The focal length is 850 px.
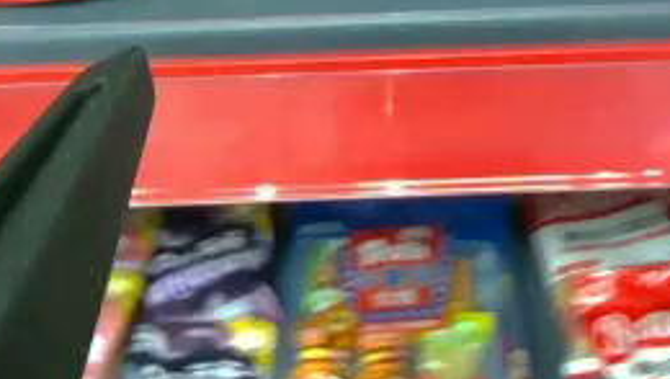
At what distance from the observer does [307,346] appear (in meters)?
0.554

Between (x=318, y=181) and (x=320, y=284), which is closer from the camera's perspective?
(x=318, y=181)

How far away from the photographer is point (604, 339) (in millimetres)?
539

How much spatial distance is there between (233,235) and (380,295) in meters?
0.129

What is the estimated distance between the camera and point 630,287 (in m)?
0.552

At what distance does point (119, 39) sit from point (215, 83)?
0.093 feet

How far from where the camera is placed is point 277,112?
22.0 centimetres

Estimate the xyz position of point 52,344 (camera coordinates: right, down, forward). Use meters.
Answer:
(-0.030, 0.017, 0.097)

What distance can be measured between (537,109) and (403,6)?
0.144 ft

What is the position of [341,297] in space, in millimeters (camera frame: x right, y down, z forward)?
(6, 71, 570)

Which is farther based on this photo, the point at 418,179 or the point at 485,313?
the point at 485,313

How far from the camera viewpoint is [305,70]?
21.4 centimetres

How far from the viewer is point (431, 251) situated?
581 mm

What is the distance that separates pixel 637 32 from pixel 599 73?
0.015m

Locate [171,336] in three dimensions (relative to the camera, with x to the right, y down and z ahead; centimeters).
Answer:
(-10.8, 9.8, 59.6)

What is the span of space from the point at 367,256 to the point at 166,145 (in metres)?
0.369

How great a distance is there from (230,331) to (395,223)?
13.3 cm

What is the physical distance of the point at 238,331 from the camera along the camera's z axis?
1.917ft

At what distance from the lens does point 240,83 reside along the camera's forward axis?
21.8cm

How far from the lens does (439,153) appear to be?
0.723 ft
